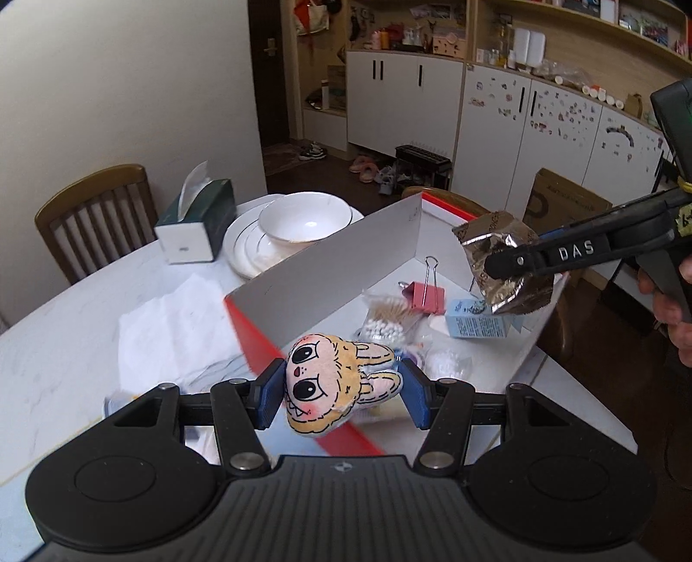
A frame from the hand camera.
Nearer to camera: point (552,346), or point (550,150)?
point (552,346)
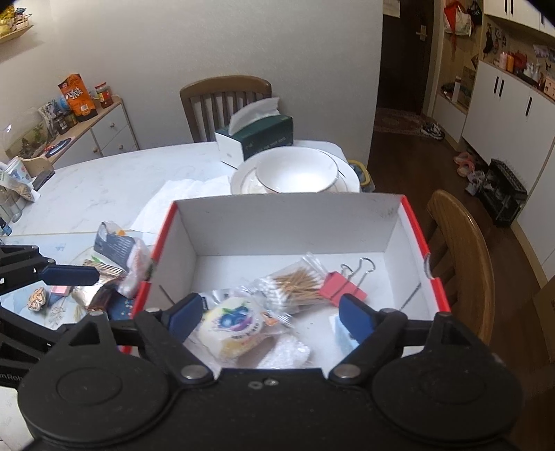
Nearer to camera: point (461,128), or point (281,145)?
point (281,145)
